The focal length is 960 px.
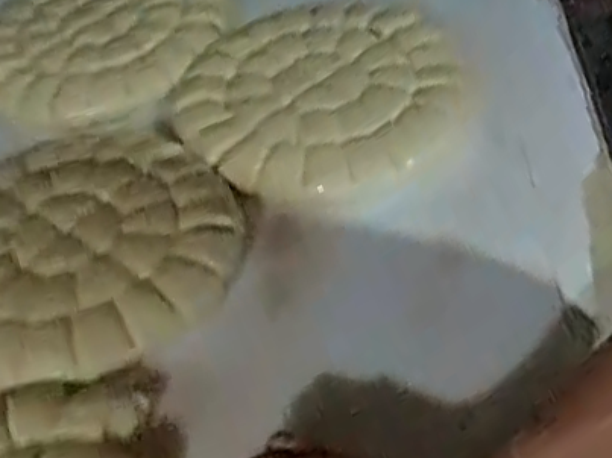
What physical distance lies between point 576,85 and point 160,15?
1.321 ft

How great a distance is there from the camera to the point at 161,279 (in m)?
0.694

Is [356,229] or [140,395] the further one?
[356,229]

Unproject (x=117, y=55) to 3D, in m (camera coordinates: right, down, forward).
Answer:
(-0.176, -0.163, 0.906)

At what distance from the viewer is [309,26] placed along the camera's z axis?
91.2 cm

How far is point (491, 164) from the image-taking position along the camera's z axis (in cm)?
83.1

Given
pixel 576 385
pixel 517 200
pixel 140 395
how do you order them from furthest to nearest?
1. pixel 517 200
2. pixel 140 395
3. pixel 576 385

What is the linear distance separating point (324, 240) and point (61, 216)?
208mm

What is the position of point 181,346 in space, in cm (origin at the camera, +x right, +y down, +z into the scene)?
(-9.0, 8.6, 69.8)

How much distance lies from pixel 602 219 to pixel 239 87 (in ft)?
1.094

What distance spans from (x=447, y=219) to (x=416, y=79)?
0.436 feet

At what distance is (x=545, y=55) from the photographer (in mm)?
920

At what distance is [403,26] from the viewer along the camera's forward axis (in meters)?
0.908

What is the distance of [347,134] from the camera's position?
778 millimetres

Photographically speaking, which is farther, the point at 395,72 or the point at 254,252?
the point at 395,72

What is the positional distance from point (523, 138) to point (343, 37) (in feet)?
0.635

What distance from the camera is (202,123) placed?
839 mm

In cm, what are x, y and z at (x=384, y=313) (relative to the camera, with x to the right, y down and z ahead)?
(6.5, 7.0, 78.8)

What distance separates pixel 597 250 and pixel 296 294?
23.2cm

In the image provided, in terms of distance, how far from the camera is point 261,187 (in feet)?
2.530

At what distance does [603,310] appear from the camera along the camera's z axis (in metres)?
0.700

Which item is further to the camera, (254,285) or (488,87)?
(488,87)

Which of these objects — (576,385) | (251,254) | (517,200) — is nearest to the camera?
(576,385)
